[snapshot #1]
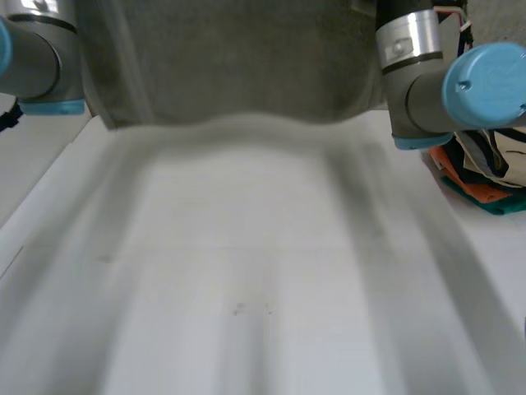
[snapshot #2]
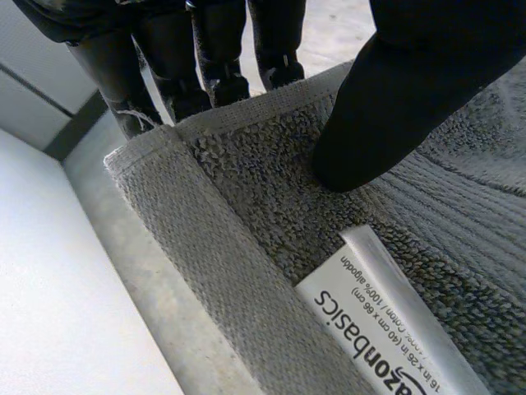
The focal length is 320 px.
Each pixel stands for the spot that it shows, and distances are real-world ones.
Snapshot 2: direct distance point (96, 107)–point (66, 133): 0.3m
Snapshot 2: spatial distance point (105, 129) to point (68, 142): 0.4m
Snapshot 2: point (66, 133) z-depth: 2.2m
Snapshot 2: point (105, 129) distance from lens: 2.0m
